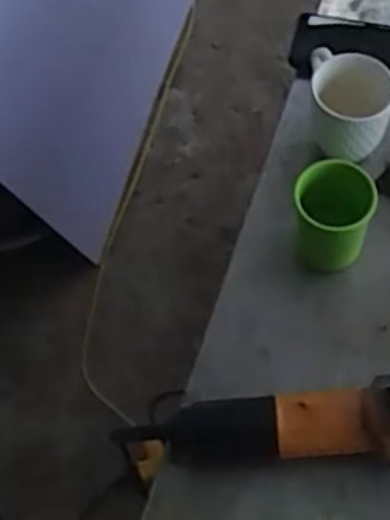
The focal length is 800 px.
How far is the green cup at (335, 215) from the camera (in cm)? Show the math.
Edge pixels: (335, 159), (335, 272)
Actual size ~ 11.1 cm
Size in the image = 272 - 159 = 113 px
Distance from the camera = focal length * actual size / size in the image = 800 * 11.1 / 113 = 78.6 cm
